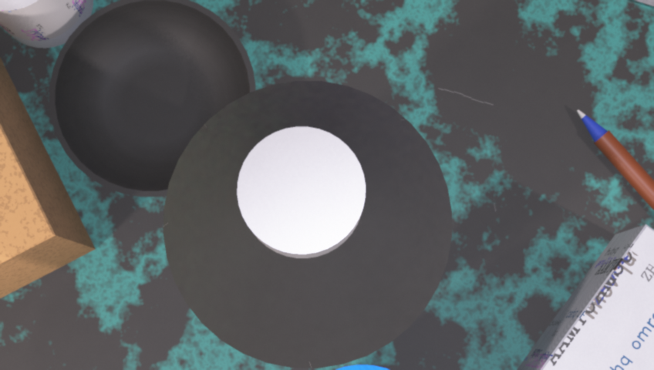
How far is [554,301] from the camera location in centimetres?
56.3

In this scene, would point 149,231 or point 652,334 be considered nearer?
point 652,334

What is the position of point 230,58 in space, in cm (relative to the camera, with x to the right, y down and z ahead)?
(-4.9, -6.5, 56.4)

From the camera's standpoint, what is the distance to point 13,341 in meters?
0.56

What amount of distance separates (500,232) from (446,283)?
0.04 metres

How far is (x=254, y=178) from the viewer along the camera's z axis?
0.846ft

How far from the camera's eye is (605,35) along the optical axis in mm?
581

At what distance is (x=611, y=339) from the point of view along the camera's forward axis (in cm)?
50.5

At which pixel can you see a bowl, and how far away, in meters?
(143, 89), 0.574 meters

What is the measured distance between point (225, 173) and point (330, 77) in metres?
0.29

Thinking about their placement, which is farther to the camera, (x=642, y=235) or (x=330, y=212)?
(x=642, y=235)

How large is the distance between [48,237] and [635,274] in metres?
0.27

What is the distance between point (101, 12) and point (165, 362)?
0.18m

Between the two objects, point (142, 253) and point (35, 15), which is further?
point (142, 253)

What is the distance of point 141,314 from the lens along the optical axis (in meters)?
0.56

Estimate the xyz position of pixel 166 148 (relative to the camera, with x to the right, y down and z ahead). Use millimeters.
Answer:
(-83, -19, 570)

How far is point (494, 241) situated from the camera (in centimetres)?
56.7

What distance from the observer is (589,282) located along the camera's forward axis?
54.0 cm
